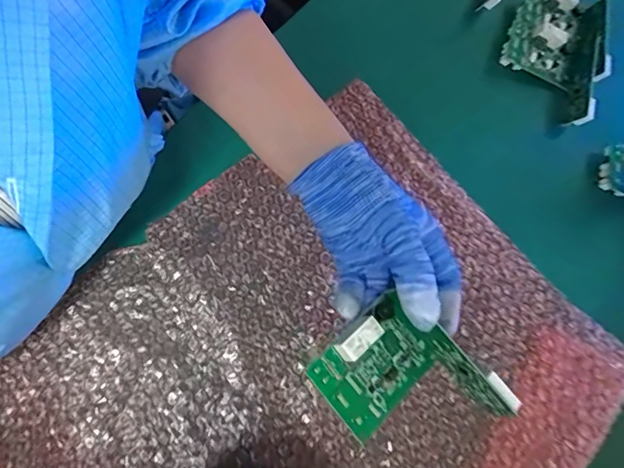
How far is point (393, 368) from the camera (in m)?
0.278
